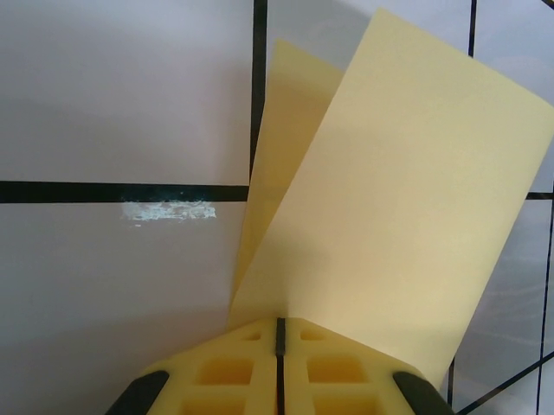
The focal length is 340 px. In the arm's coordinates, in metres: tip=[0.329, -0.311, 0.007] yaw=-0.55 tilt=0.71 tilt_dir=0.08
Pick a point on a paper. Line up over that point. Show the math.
Paper: pixel (341, 267)
Where the gripper would land: (275, 331)
Error right in the picture ≈ 0.017 m
Error up in the picture ≈ 0.018 m
Picture right, in the arm's axes = (cos(yaw), sin(yaw)) = (cos(-0.55), sin(-0.55)) = (0.853, -0.523)
Picture up, in the arm's axes = (-sin(yaw), cos(yaw)) = (0.523, 0.853)
Move = error right × picture right + error up × picture up = 0.017 × (0.853, -0.523) + 0.018 × (0.523, 0.853) = (0.024, 0.006) m
New position = tip + move = (0.329, -0.311) + (0.024, 0.006) = (0.353, -0.305) m
Length of the move = √(0.024² + 0.006²) = 0.025 m
Lined up to begin with (within 0.02 m)? 0.025 ≥ 0.02, so no
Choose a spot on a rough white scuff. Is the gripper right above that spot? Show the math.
Rough white scuff: pixel (182, 211)
Where the gripper would land: (275, 331)
Error right in the picture ≈ -0.026 m
Error up in the picture ≈ 0.035 m
Picture right, in the arm's axes = (cos(yaw), sin(yaw)) = (cos(-0.55), sin(-0.55)) = (0.853, -0.523)
Picture up, in the arm's axes = (-sin(yaw), cos(yaw)) = (0.523, 0.853)
Move = error right × picture right + error up × picture up = -0.026 × (0.853, -0.523) + 0.035 × (0.523, 0.853) = (-0.004, 0.043) m
New position = tip + move = (0.329, -0.311) + (-0.004, 0.043) = (0.325, -0.268) m
Length of the move = √((-0.004)² + 0.043²) = 0.043 m
Lined up (within 0.02 m)? 0.043 ≥ 0.02, so no
